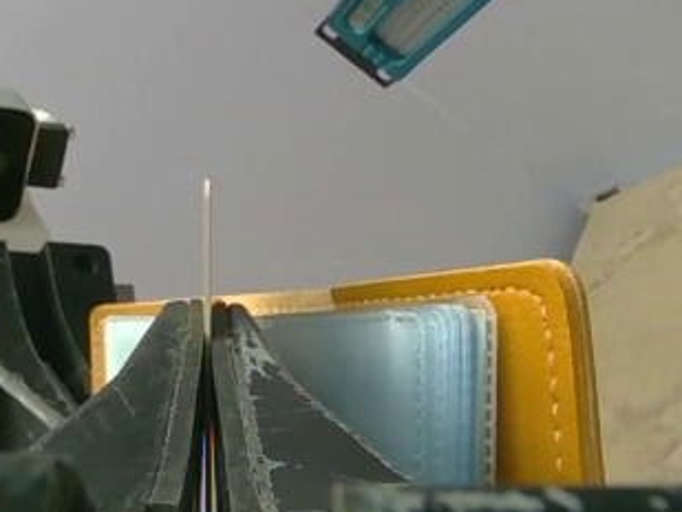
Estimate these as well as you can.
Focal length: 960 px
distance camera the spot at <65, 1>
About 30.8 inches.
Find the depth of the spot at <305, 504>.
About 3.0 inches.
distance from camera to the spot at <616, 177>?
About 35.3 inches.
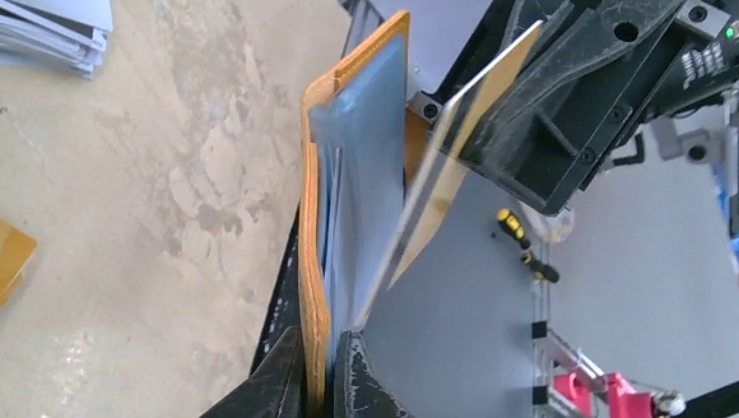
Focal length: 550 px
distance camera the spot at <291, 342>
About 4.9 inches.
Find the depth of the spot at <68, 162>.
About 15.2 inches.
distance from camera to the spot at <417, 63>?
About 33.8 inches.
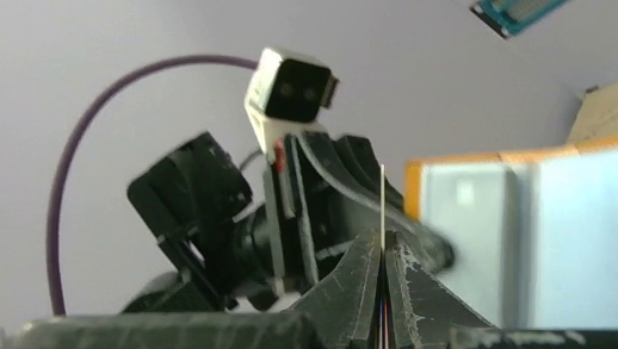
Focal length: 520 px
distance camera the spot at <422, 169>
About 10.3 inches.
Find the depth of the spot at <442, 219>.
About 9.7 inches.
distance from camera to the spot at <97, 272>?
About 26.7 inches.
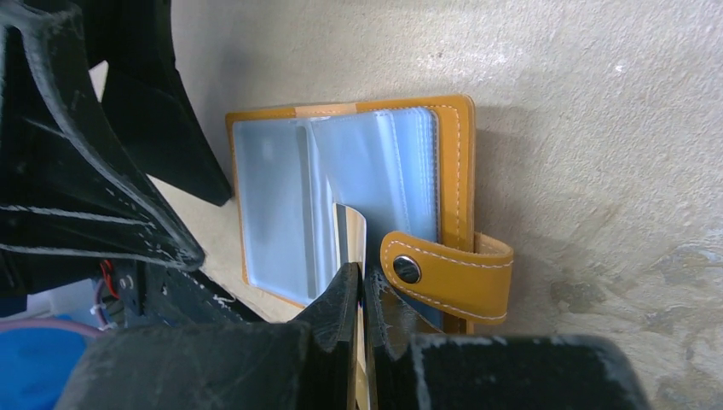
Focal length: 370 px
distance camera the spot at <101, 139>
About 5.2 inches.
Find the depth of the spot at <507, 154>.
About 4.9 inches.
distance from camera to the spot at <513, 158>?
About 4.9 inches.
